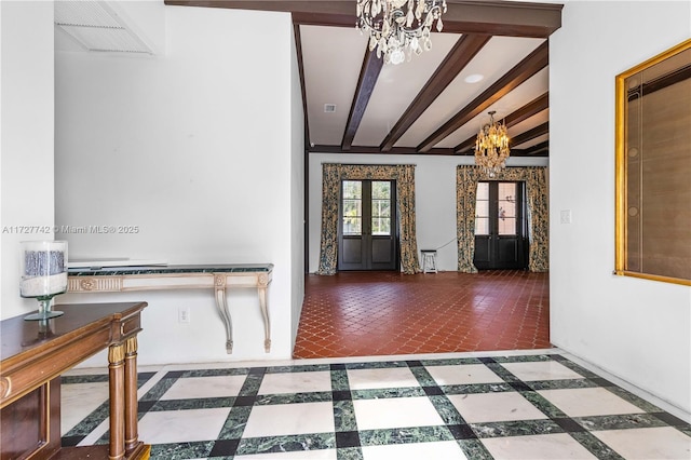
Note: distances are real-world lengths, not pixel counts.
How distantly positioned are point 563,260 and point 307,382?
8.25 ft

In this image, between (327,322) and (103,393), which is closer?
(103,393)

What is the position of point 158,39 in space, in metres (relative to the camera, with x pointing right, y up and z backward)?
(-1.50, 1.53, -2.66)

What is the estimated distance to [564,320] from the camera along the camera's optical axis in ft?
9.97

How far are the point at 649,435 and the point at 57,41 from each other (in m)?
4.78

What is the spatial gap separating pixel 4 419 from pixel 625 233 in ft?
11.9

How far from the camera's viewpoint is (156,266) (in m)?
2.62

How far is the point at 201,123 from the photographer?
2799 millimetres

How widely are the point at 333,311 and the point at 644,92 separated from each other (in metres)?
3.70

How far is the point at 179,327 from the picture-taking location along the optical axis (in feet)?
9.09

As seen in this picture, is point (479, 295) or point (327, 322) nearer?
point (327, 322)

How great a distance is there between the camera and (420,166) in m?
8.18

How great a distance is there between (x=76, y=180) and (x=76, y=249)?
0.57 metres

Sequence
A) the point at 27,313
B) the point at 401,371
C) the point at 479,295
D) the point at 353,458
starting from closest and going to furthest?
the point at 27,313 → the point at 353,458 → the point at 401,371 → the point at 479,295

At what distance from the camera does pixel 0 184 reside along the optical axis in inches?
51.5

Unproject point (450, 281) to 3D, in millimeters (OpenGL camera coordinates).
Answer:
(2154, -1049, -6785)

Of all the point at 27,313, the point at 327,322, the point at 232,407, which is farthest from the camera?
the point at 327,322

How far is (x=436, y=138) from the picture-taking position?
6.74 metres

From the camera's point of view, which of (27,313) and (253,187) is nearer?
(27,313)

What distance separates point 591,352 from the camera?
2.73 m

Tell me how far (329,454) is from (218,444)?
0.60 metres

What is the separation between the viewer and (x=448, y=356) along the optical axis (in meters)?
2.90

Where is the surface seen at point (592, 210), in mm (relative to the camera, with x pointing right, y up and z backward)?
(2034, 165, -2734)
